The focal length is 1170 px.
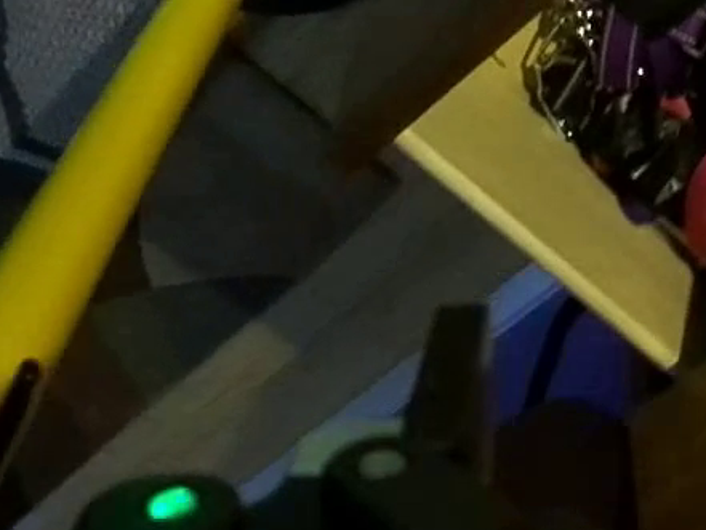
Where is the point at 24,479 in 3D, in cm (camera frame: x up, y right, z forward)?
(-37.6, -56.2, 224.8)

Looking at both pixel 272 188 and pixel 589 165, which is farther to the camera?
pixel 272 188

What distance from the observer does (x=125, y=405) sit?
6.902 ft

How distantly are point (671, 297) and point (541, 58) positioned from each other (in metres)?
0.168

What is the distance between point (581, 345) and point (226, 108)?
647 mm

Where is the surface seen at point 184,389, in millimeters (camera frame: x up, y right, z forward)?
(-208, -271, 2078)

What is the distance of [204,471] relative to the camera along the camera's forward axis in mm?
2204

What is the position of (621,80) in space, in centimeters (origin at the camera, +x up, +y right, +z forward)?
(11.1, 16.0, 68.7)

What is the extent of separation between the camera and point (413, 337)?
76.92 inches

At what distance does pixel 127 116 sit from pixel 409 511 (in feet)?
2.903

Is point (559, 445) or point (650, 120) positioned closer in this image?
point (650, 120)

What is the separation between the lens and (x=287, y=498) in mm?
123

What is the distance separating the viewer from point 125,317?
6.466 ft

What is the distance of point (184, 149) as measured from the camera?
1759 mm

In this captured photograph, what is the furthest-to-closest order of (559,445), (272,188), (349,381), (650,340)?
1. (349,381)
2. (272,188)
3. (559,445)
4. (650,340)

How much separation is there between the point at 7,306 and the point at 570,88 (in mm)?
365

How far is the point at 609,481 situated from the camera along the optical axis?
40.35 inches

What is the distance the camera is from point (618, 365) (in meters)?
1.228

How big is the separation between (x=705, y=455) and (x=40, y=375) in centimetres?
39.4

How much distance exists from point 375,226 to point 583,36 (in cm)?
114.6

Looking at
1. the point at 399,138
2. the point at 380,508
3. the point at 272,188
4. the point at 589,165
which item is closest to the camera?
the point at 380,508

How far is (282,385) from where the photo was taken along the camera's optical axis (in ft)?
6.732
